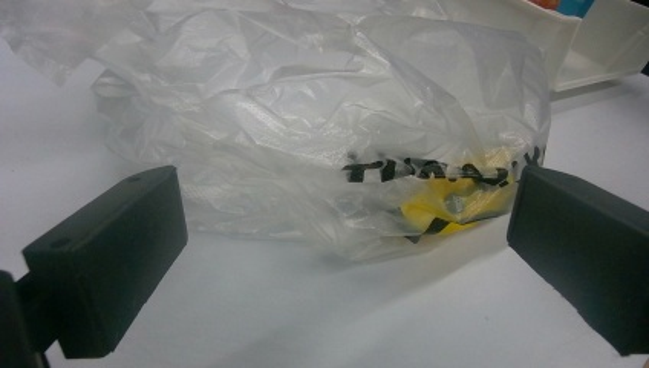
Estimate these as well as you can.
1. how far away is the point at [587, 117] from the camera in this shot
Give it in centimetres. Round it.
~36 centimetres
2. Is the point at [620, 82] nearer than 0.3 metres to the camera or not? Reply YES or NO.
NO
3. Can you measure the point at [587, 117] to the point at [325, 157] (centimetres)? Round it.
~37 centimetres
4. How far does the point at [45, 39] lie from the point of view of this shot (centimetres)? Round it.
~13 centimetres
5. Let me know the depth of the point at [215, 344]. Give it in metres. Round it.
~0.12 metres
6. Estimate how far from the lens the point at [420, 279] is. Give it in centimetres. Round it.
~16 centimetres
